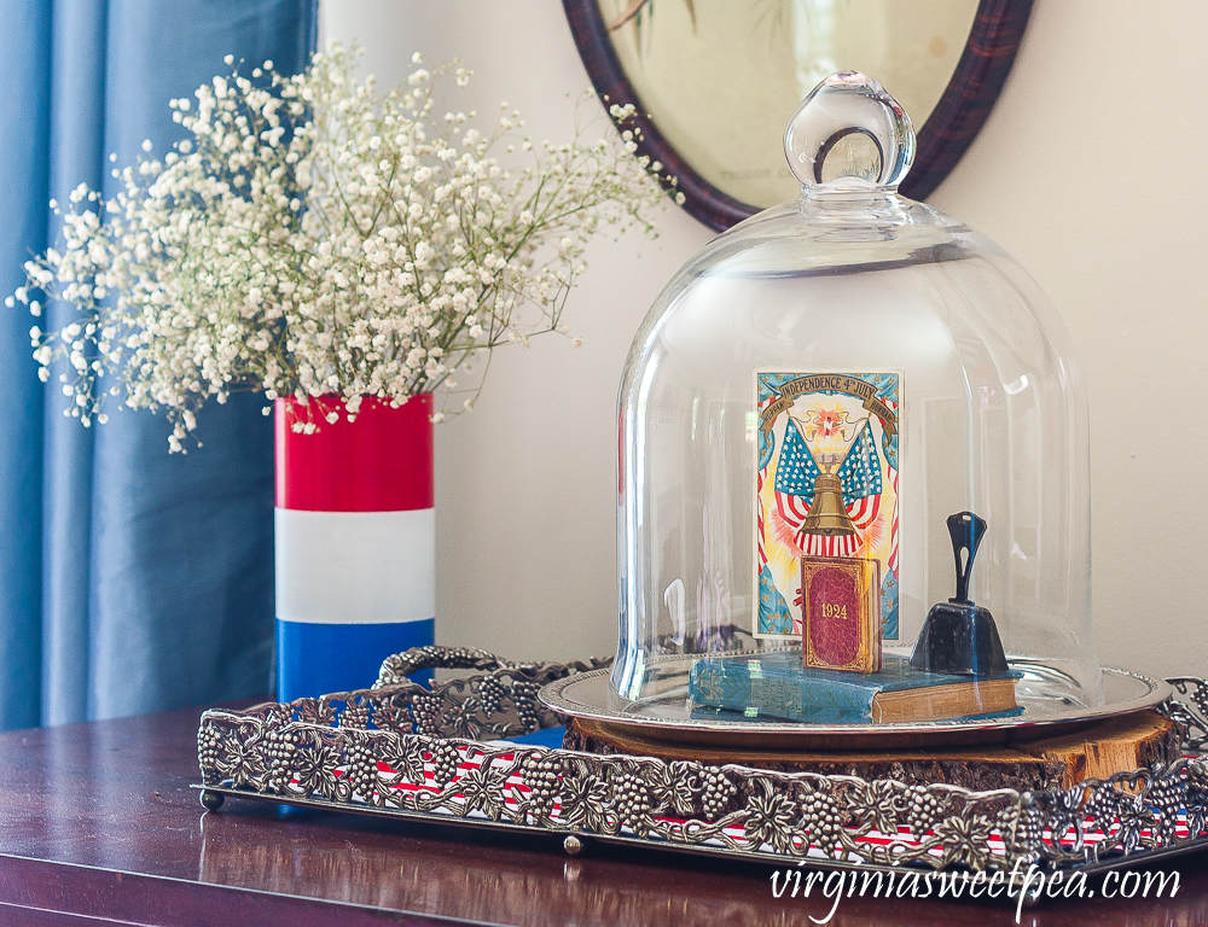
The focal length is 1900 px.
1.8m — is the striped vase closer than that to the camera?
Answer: Yes.
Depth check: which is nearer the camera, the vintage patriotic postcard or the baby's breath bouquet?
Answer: The vintage patriotic postcard.
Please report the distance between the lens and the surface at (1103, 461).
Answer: ~1.134m.
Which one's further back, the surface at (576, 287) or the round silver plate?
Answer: The surface at (576, 287).
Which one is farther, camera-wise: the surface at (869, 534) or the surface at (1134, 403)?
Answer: The surface at (1134, 403).
